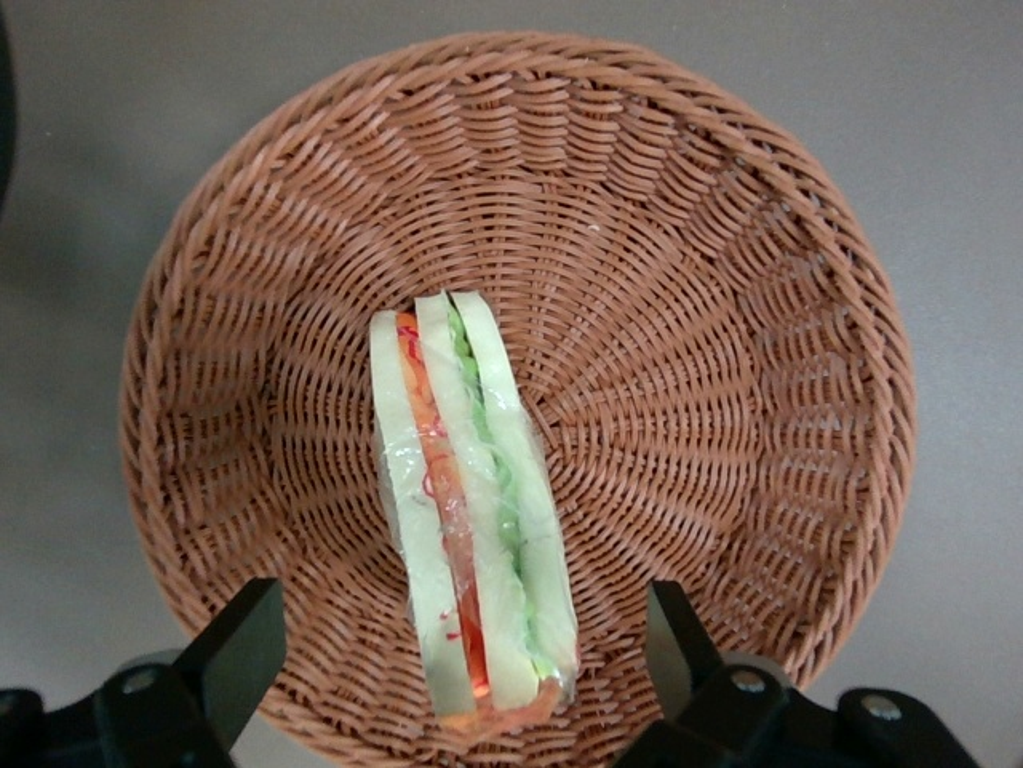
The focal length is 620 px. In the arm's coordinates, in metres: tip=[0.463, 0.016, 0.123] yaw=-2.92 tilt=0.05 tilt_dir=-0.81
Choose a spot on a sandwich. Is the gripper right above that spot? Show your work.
Sandwich: pixel (464, 480)
Where the gripper would land: (475, 567)
Gap right in the picture ~ -0.005 m
Gap up in the picture ~ 0.021 m
Picture right, in the arm's axes = (cos(yaw), sin(yaw)) = (cos(-2.92), sin(-2.92)) = (-0.976, -0.220)
Picture up, in the arm's axes = (-sin(yaw), cos(yaw)) = (0.220, -0.976)
Move = gap right * picture right + gap up * picture up = -0.005 * (-0.976, -0.220) + 0.021 * (0.220, -0.976) = (0.009, -0.019) m
Goal = tip + move = (0.463, 0.016) + (0.009, -0.019) = (0.472, -0.003) m
Length of the move = sqrt(0.009**2 + (-0.019)**2) = 0.021 m
Lined up (within 0.02 m)? 0.021 >= 0.02, so no
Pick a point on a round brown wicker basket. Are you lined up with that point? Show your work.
Round brown wicker basket: pixel (688, 320)
Where the gripper would land: (475, 567)
Gap right in the picture ~ 0.082 m
Gap up in the picture ~ 0.070 m
Picture right, in the arm's axes = (cos(yaw), sin(yaw)) = (cos(-2.92), sin(-2.92)) = (-0.976, -0.220)
Picture up, in the arm's axes = (-sin(yaw), cos(yaw)) = (0.220, -0.976)
Move = gap right * picture right + gap up * picture up = 0.082 * (-0.976, -0.220) + 0.070 * (0.220, -0.976) = (-0.065, -0.086) m
Goal = tip + move = (0.463, 0.016) + (-0.065, -0.086) = (0.398, -0.070) m
Length of the move = sqrt((-0.065)**2 + (-0.086)**2) = 0.108 m
Lined up (within 0.02 m)? 0.108 >= 0.02, so no
